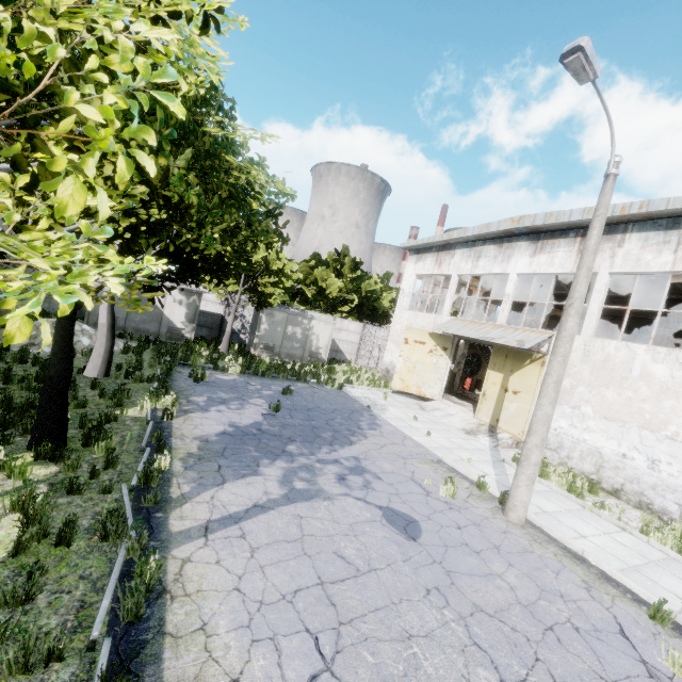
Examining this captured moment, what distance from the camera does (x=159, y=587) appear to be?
14.4 feet

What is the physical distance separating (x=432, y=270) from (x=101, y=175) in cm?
2122

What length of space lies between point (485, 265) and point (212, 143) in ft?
52.5

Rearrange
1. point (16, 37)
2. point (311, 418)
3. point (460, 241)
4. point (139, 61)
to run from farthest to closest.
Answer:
point (460, 241), point (311, 418), point (16, 37), point (139, 61)

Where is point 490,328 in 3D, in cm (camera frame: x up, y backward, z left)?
(61, -1705, -748)

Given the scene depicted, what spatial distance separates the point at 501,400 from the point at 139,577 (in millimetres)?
15879

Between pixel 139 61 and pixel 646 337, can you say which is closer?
pixel 139 61

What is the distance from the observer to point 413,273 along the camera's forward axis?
2436 centimetres

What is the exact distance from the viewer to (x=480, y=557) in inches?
261

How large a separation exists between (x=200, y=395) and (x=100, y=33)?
38.4 ft

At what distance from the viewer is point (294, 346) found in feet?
76.9

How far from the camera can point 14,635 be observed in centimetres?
347

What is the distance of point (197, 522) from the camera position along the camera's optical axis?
5.76 m

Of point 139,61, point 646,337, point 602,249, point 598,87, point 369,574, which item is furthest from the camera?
point 646,337

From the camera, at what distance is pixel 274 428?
35.3 feet

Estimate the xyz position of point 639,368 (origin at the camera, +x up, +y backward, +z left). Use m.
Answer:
(-0.95, -11.93, -10.46)

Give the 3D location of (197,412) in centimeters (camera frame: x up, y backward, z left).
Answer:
(-223, -1057, 444)

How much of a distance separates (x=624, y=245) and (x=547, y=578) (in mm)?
12500

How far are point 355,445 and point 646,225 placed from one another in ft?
43.5

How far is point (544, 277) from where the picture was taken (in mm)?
24719

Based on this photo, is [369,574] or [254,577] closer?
[254,577]

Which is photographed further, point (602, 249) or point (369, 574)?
point (602, 249)

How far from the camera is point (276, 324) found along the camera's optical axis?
22.6 metres
